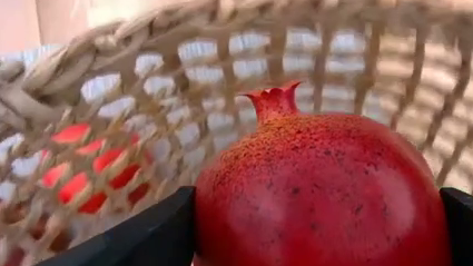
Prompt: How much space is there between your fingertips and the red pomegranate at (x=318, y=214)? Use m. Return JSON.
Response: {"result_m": 0.028}

